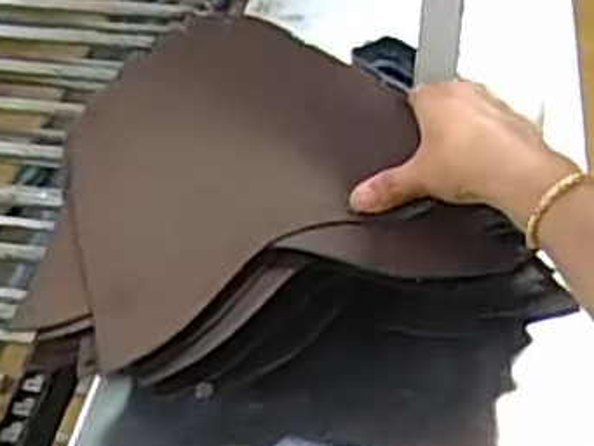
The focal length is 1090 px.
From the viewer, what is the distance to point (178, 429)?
61.3 cm

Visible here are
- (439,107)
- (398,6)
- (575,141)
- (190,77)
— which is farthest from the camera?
(575,141)

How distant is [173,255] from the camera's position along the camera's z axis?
70.9 centimetres

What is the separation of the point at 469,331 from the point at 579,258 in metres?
0.146

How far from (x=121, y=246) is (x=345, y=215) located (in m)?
0.158

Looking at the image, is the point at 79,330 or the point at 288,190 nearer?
the point at 79,330

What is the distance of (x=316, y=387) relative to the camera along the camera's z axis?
0.633 metres

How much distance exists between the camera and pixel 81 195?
70.3 centimetres

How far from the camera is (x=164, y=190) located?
0.695 meters

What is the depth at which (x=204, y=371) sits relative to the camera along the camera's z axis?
0.586m

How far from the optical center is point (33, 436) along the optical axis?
631mm

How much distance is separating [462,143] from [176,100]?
0.198 meters

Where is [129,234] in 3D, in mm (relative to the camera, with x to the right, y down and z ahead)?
(-108, 7, 707)

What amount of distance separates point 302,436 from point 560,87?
0.838 meters

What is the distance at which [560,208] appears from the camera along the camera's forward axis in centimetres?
52.6

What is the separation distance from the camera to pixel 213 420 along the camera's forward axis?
61.4cm

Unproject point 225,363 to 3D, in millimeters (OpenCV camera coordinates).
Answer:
(-38, 75, 590)

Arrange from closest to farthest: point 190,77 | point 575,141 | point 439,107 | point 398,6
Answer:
point 439,107 → point 190,77 → point 398,6 → point 575,141

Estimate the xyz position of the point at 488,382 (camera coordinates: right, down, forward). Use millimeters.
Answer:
(114, 95, 649)

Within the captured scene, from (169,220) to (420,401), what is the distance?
197mm

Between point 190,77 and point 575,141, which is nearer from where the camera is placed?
point 190,77

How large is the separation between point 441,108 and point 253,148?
14.0 centimetres
